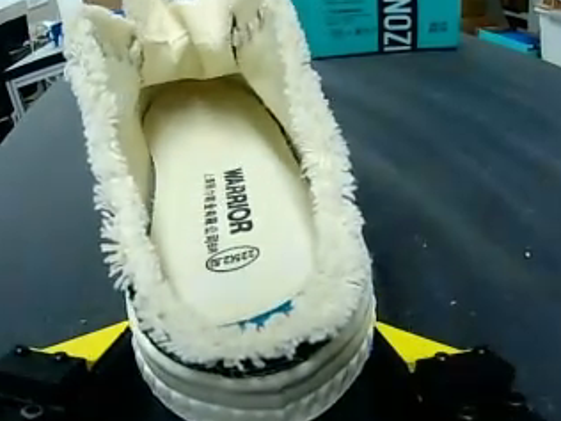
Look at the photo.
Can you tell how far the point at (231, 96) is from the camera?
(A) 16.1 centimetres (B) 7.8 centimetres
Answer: A
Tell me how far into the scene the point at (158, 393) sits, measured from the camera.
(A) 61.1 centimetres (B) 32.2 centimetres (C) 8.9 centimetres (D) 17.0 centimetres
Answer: C
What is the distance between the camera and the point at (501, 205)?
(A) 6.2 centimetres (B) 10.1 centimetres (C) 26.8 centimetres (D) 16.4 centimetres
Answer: D
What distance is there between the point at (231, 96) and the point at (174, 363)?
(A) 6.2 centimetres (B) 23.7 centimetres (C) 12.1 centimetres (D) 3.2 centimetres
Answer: C
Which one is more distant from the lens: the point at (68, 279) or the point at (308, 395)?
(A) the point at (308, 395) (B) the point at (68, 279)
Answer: B
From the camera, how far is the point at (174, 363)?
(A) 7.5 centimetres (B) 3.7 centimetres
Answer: A
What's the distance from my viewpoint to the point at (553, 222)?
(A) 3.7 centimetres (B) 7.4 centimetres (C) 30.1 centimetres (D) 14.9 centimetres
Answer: D
